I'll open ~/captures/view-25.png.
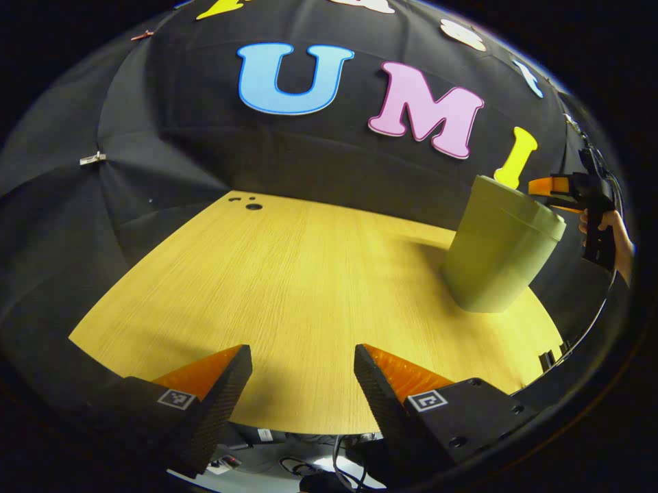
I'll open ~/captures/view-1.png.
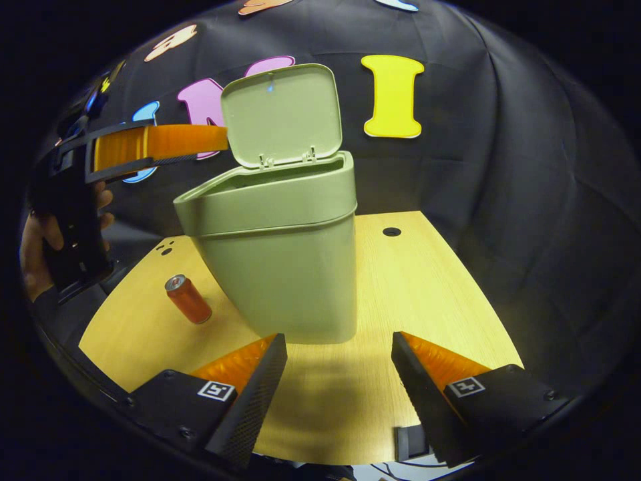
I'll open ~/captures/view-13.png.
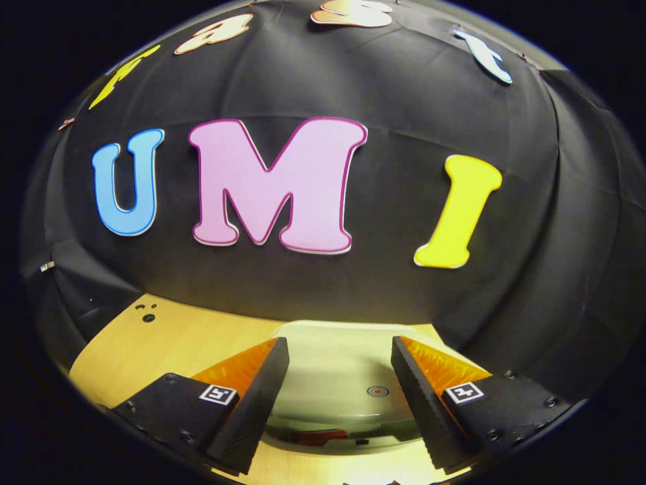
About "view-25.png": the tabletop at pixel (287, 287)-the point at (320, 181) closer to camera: The tabletop at pixel (287, 287)
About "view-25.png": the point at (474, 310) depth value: 16 in
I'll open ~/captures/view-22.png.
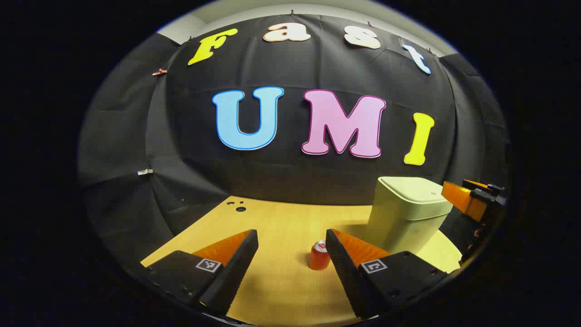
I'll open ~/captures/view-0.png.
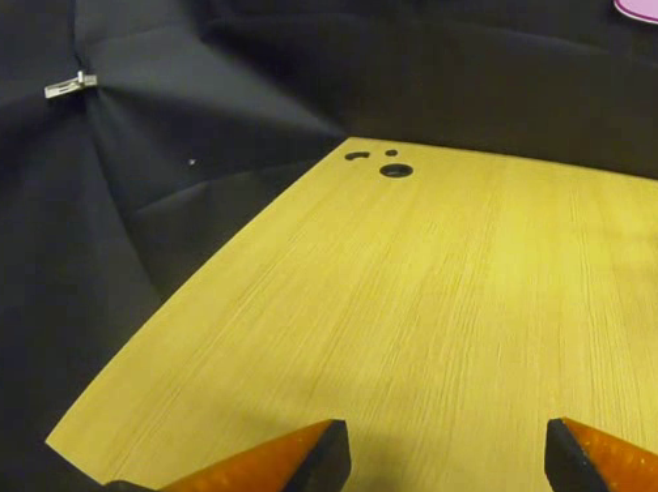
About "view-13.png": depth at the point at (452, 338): 24 in
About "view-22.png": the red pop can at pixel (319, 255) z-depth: 12 in
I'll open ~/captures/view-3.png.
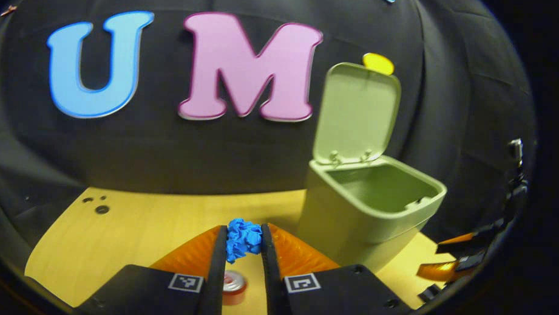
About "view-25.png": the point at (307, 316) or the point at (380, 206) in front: The point at (307, 316)
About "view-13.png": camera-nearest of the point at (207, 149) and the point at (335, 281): The point at (207, 149)
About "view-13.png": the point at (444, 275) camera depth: 19 in
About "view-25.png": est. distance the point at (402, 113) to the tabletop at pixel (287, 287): 25 in
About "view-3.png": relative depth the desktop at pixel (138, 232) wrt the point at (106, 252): 4 in
